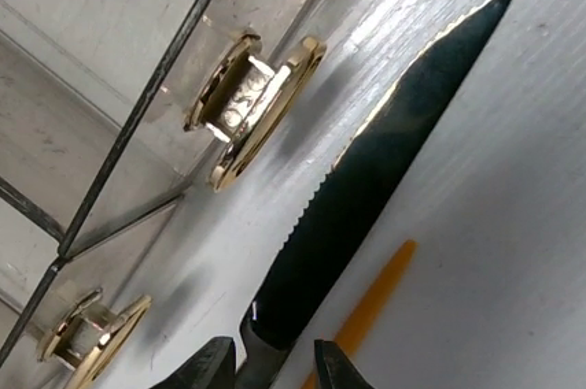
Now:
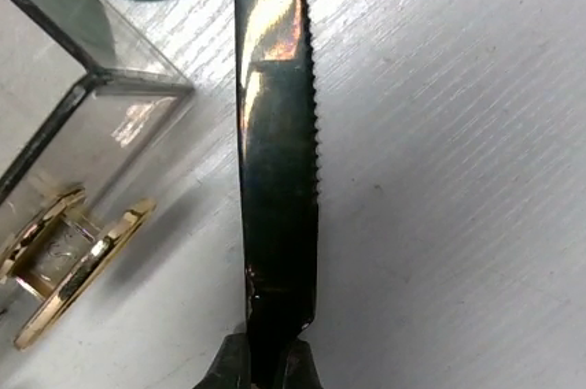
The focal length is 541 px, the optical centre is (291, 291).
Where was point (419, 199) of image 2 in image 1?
out of view
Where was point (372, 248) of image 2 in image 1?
[538, 96]
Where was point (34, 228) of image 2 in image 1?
[221, 68]
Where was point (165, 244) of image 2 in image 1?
[325, 115]
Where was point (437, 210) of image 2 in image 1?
out of view
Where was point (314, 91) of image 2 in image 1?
out of view
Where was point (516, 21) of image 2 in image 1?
out of view
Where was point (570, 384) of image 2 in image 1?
out of view
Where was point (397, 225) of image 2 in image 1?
[566, 67]
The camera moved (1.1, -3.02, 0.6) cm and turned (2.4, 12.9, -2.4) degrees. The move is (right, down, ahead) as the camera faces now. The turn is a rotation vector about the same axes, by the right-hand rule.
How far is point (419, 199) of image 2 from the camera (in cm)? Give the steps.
Match in image 1: out of view, so can't triangulate
Depth ≈ 13.7 cm
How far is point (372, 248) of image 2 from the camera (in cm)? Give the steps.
Match in image 1: (538, 96)
Lens distortion: small
With the camera's turn undone = (538, 96) rotated by (-2.4, -12.9, 2.4) degrees = (407, 141)
Shift in y = 141 - 248 = -107 px
Pixels from centre = 141 - 291 = -150 px
Depth = (focal length * move down - pixels from centre * move ahead) / shift = (541 * (-3.02) - (-150) * 0.6) / (-107) = (-1633.82 - (-90)) / (-107) = -1543.82 / (-107) = 14.4 cm
